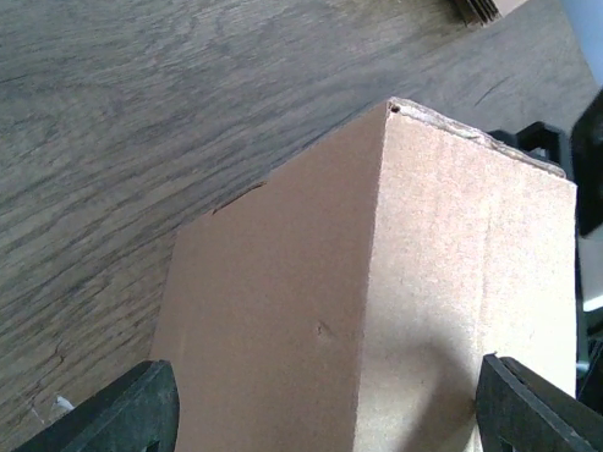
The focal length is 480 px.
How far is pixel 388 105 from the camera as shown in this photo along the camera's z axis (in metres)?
0.102

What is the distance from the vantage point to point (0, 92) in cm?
22.3

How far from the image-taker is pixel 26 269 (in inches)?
8.59

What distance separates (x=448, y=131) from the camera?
0.107 metres

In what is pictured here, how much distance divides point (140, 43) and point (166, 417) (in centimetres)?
22.4

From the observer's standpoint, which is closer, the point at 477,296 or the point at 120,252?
the point at 477,296

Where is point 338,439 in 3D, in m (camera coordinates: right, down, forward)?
(0.007, 0.041, 0.092)

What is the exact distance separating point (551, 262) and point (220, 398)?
100mm

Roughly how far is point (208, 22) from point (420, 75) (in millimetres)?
178

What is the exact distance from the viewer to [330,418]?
0.095 m

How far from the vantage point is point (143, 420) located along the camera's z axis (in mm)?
81

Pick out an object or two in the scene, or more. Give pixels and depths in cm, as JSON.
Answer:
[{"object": "raised wall", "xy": [417, 281], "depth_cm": 9.8}]

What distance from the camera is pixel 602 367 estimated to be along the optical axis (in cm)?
43.4

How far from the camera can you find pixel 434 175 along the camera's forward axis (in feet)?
0.340

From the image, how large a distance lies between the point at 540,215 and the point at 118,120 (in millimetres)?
209

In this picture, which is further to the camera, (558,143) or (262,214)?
(558,143)

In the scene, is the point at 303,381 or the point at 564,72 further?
the point at 564,72

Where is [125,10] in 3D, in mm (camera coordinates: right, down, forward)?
(-95, -117, 258)
